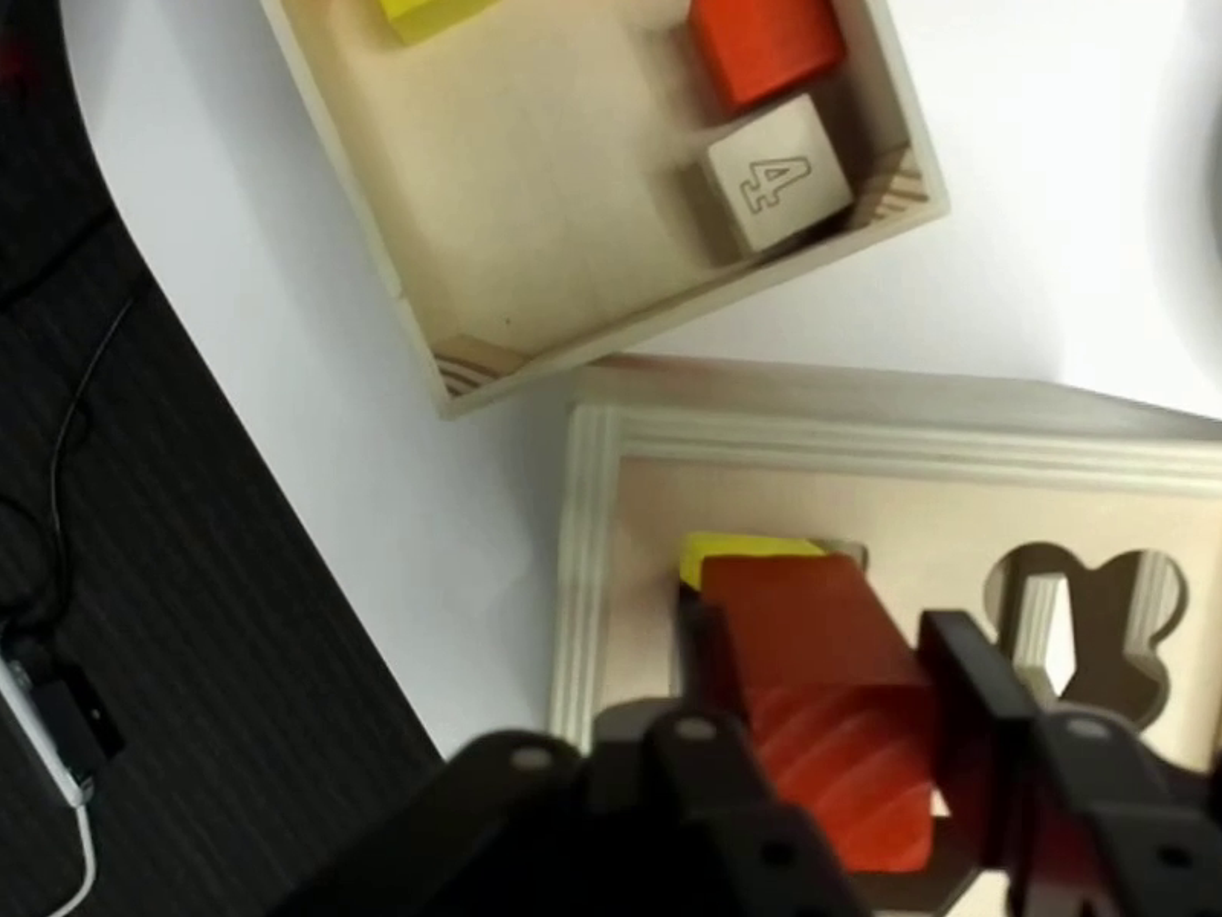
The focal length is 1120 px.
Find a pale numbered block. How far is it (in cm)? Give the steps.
Location: (778, 178)
Edges: (750, 118), (804, 229)
Span in the image = √((804 − 750)² + (229 − 118)²) = 123 px
Actual span ≈ 3.1 cm
Depth = focal length × actual span / span in the image = 1120 × 3.1 / 123 = 28.2 cm
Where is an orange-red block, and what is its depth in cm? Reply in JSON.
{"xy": [807, 589], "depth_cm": 18.8}
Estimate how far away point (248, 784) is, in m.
1.24
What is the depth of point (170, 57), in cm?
31.2
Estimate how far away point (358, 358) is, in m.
0.33
